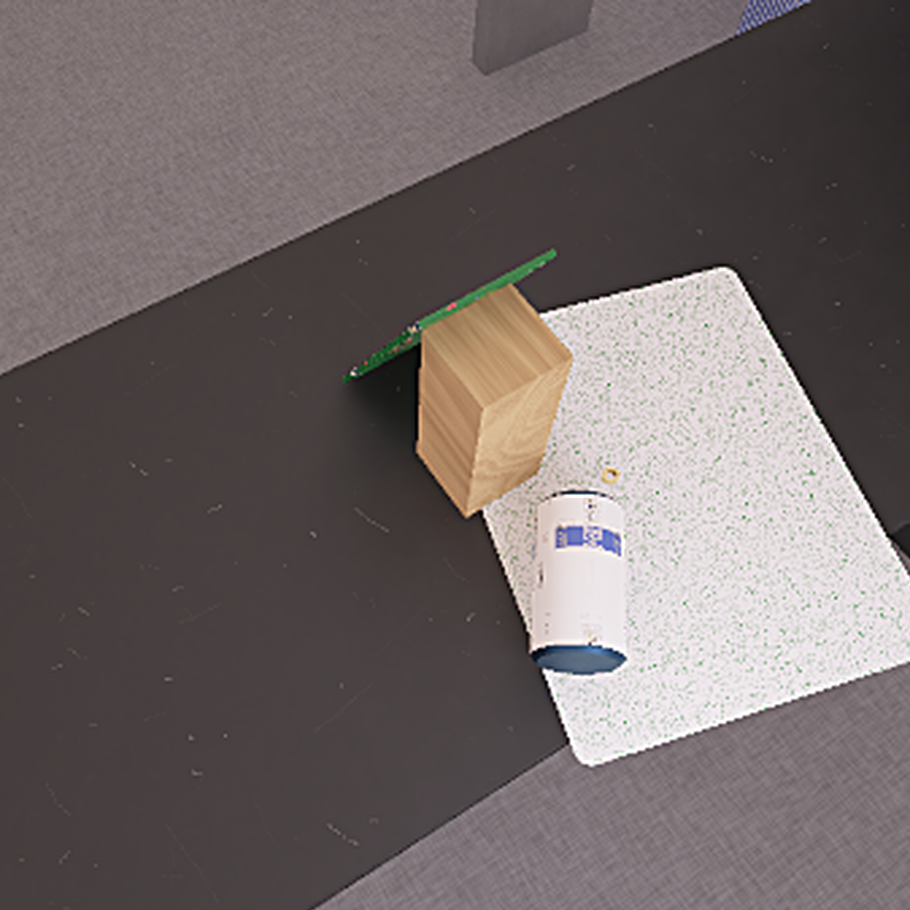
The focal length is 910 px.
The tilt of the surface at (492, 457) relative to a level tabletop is 90 degrees.
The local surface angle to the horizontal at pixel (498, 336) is 0 degrees.
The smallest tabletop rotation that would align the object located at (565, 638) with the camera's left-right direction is 87 degrees.
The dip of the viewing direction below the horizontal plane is 62 degrees.
